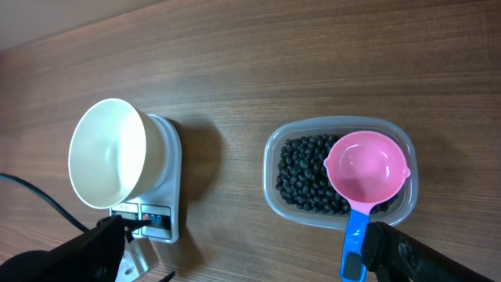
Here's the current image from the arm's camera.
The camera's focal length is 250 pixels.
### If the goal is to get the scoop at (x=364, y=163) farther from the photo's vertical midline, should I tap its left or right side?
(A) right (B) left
B

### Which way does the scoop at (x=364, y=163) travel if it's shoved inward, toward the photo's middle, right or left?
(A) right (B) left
B

